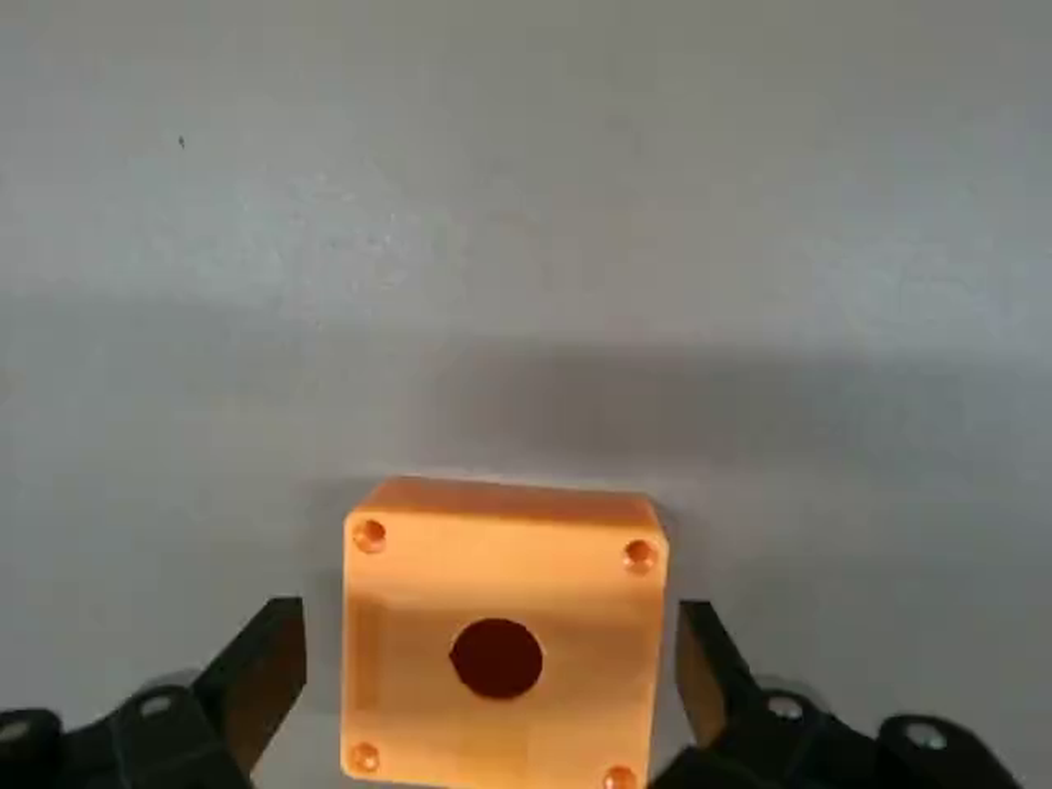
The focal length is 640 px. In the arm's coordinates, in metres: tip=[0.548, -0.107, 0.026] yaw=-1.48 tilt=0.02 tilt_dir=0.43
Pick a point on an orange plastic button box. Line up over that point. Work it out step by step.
Orange plastic button box: pixel (502, 625)
Spot straight below the gripper: (495, 610)
Gap right in the picture ~ 0.002 m
Gap up in the picture ~ -0.003 m
Picture right, in the arm's axes = (cos(yaw), sin(yaw)) = (cos(-1.48), sin(-1.48)) = (0.091, -0.996)
Picture up, in the arm's axes = (-sin(yaw), cos(yaw)) = (0.996, 0.091)
Move = gap right * picture right + gap up * picture up = 0.002 * (0.091, -0.996) + (-0.003) * (0.996, 0.091) = (-0.003, -0.002) m
Target = tip + move = (0.548, -0.107) + (-0.003, -0.002) = (0.545, -0.109) m
Length of the move = sqrt((-0.003)**2 + (-0.002)**2) = 0.004 m
Lined up to begin with (within 0.02 m)? 0.004 < 0.02, so yes
